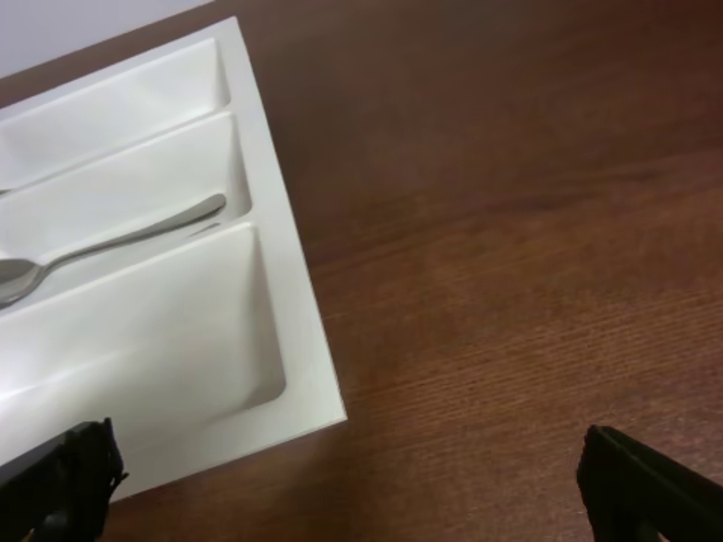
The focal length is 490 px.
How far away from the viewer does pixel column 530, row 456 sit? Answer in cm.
19.2 centimeters

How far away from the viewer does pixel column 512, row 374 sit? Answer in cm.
21.3 centimeters

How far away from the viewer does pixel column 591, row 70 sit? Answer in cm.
32.0 centimeters

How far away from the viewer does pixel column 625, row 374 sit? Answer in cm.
20.3 centimeters

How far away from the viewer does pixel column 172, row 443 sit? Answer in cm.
16.7 centimeters

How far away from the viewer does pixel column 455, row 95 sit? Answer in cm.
33.5 centimeters

